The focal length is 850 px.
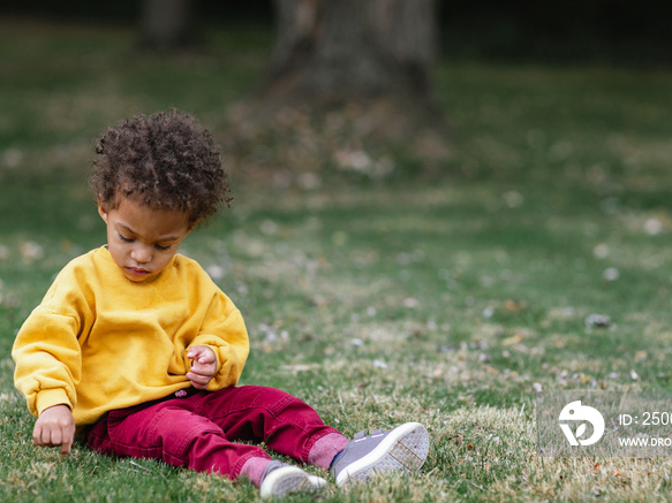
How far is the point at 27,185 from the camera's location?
11.2m

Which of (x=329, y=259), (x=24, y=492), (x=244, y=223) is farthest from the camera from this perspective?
(x=244, y=223)

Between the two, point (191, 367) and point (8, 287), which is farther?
point (8, 287)

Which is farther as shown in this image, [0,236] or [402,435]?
[0,236]

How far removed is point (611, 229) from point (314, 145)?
4.11 meters

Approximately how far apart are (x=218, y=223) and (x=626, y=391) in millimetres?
5966

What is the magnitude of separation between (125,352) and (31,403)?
389mm

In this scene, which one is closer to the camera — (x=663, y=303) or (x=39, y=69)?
(x=663, y=303)

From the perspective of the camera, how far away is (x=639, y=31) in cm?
2820

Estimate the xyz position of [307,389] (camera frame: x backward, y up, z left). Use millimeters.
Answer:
(-4094, -666, 139)

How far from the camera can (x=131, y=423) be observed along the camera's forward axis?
3.13 m

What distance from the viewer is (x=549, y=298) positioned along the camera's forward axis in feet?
21.2

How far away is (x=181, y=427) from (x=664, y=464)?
5.74ft

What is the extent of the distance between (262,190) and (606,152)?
5.64 meters

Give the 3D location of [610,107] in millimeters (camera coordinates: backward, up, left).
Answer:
(-16187, 2760, -5254)

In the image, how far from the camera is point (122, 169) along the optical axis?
3.04 m

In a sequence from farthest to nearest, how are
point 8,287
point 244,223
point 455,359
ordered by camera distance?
point 244,223 > point 8,287 > point 455,359

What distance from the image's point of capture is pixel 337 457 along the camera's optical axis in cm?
303

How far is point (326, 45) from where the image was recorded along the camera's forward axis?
1190cm

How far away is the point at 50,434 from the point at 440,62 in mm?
20597

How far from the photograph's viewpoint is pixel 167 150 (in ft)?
10.1

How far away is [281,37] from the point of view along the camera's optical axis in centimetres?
1248

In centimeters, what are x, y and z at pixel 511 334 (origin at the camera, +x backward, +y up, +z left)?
(-541, -53, -112)
